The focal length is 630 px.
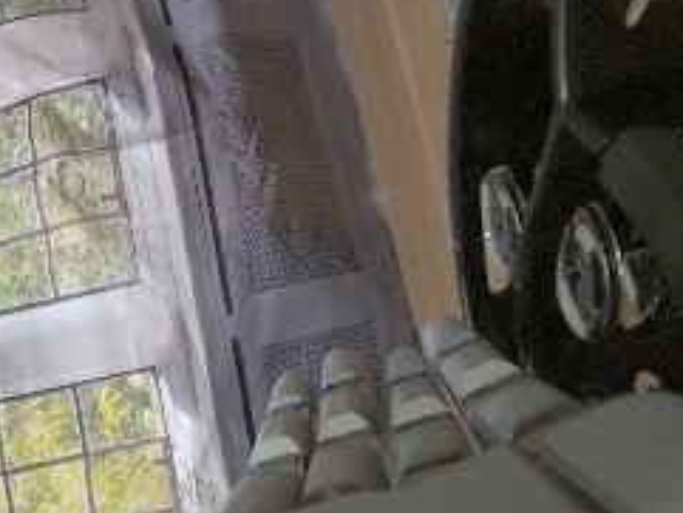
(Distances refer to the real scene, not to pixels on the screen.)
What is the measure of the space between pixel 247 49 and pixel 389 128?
0.153 meters

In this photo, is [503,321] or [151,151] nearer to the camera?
[503,321]

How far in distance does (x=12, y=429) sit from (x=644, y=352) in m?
0.459

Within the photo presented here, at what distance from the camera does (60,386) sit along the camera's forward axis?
47.8 centimetres

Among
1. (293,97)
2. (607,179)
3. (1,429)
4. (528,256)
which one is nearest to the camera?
(607,179)

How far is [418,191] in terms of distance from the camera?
0.454 m

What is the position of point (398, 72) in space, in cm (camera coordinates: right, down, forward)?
(3.2, -10.6, 43.6)

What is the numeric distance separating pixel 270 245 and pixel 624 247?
373 millimetres

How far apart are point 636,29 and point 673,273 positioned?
4.5 cm

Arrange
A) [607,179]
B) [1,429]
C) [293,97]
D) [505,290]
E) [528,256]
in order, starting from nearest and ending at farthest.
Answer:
[607,179] → [528,256] → [505,290] → [1,429] → [293,97]

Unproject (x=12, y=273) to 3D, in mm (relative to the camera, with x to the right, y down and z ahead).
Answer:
(-274, 12, 487)

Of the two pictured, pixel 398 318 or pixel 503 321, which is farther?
pixel 398 318

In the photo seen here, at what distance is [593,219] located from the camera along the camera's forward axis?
172 mm

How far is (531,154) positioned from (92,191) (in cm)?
38.6

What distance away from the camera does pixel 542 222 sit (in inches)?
6.93

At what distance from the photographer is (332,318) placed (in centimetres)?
52.8

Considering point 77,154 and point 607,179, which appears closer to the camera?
point 607,179

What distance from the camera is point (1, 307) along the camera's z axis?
19.04 inches

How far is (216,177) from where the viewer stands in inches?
20.52

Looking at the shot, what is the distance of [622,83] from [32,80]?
49.7cm

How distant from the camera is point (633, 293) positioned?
17.7cm

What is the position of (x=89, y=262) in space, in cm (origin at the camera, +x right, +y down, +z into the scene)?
(-20.6, 0.4, 48.9)

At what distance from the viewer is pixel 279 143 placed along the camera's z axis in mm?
546
